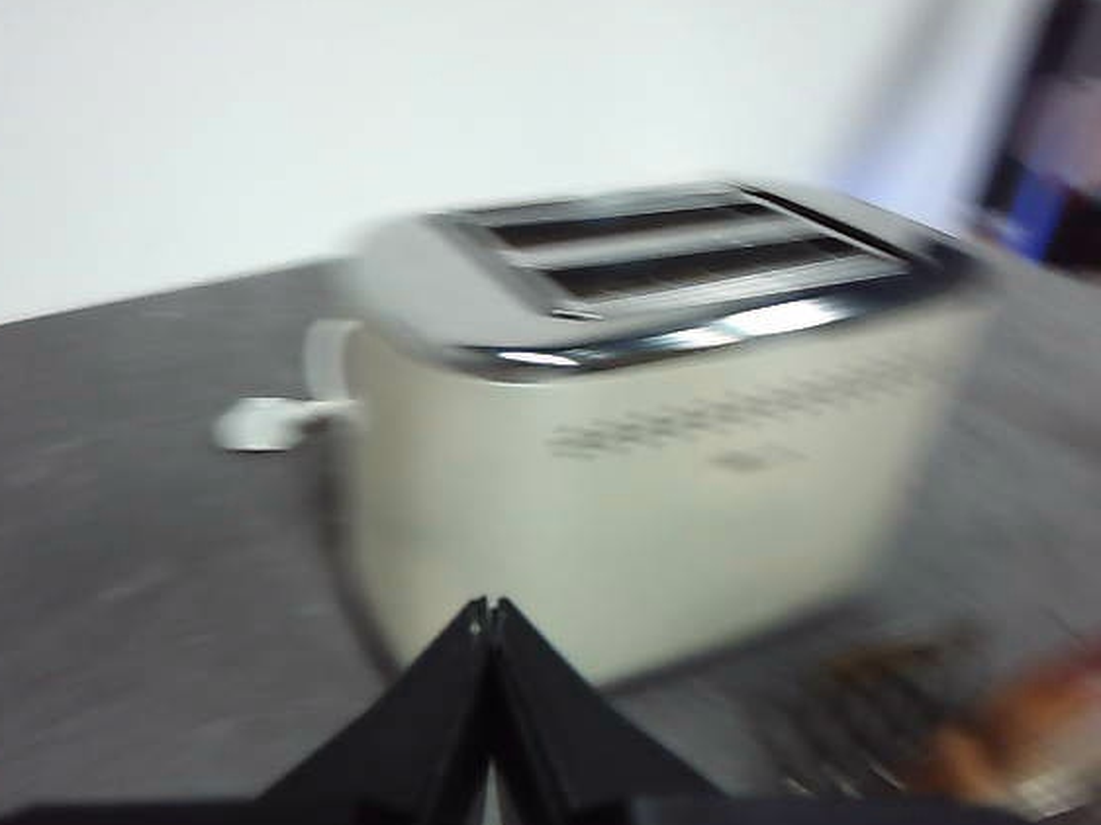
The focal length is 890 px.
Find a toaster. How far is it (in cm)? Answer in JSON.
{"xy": [645, 408], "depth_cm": 28.9}
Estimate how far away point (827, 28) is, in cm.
92.6
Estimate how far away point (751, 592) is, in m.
0.373
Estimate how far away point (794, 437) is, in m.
0.330
